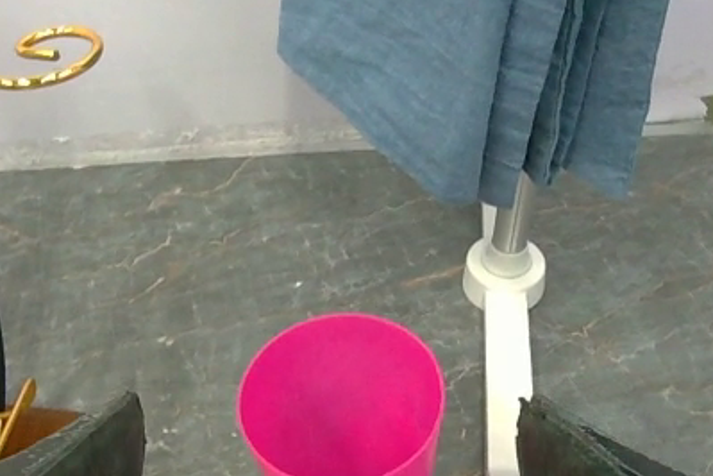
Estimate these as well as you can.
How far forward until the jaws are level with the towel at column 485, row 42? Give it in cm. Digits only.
18.6
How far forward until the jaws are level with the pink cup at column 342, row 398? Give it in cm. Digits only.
10.7
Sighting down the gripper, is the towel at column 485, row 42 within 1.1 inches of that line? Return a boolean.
False
